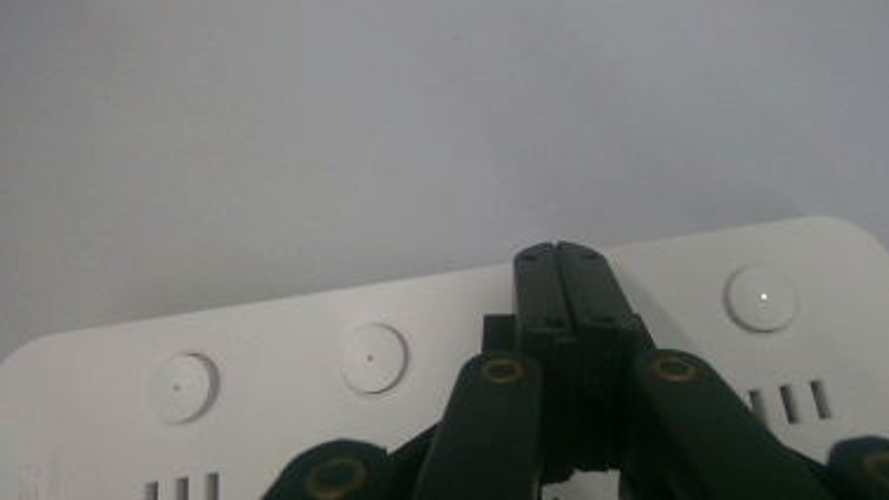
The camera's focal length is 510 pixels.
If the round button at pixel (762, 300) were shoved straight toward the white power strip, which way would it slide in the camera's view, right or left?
left

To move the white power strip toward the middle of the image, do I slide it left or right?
right

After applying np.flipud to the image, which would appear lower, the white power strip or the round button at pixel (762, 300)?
the round button

